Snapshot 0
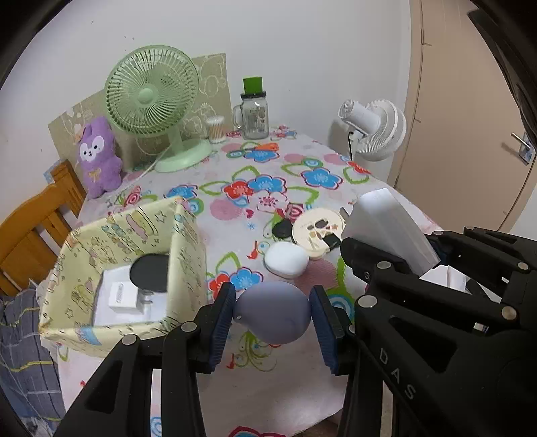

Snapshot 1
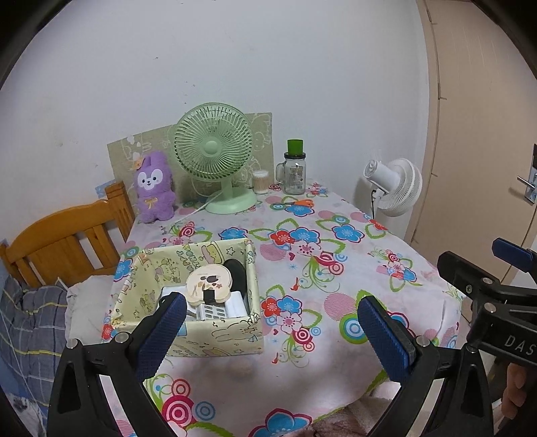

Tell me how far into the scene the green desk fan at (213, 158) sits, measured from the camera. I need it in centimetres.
47
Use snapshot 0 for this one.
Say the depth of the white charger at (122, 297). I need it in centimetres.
20
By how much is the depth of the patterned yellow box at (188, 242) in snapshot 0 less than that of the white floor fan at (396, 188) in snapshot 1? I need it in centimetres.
58
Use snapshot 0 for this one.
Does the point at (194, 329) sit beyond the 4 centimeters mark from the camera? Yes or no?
yes
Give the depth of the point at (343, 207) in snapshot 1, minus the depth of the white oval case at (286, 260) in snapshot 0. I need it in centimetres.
36
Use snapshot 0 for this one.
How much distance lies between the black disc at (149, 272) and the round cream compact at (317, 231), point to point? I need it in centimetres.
23
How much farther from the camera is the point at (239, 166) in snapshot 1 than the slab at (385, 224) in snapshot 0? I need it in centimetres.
43
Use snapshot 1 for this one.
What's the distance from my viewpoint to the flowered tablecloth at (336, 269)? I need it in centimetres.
40
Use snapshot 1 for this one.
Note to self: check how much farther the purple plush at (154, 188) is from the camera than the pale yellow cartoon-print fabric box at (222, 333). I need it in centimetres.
34
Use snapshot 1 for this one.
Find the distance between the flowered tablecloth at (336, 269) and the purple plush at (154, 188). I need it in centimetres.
55
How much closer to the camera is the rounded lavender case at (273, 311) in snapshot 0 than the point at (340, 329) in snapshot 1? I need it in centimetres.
18
